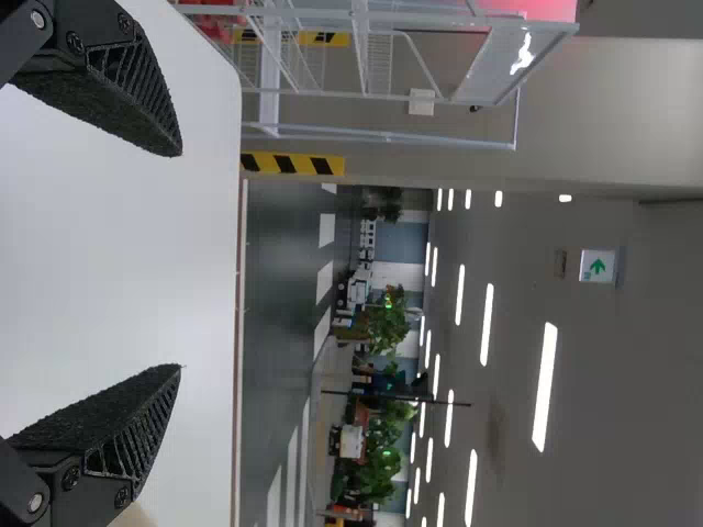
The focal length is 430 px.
Input: Does the camera see the surface at (430, 485) from a shorter distance than the surface at (204, 59)?
Output: No.
Input: What depth does the camera see the surface at (471, 281) at? No need to be exact.
Output: About 25 feet.
Input: Work out how far the surface at (356, 23) is from the camera's viewpoint. No need to be exact.
Output: About 4 feet.
